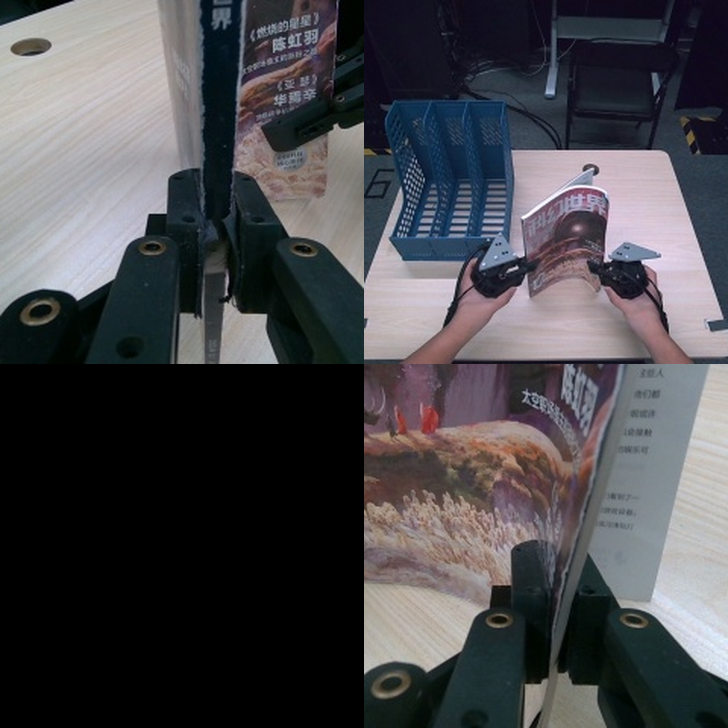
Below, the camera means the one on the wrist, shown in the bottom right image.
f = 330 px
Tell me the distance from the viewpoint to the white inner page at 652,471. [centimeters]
12.5 cm.
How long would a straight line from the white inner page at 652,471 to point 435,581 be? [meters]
0.118 m.
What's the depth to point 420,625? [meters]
0.165 m.
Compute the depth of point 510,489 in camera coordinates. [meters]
0.096 m.
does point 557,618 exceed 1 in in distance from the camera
Yes.
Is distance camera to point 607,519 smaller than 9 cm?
No.
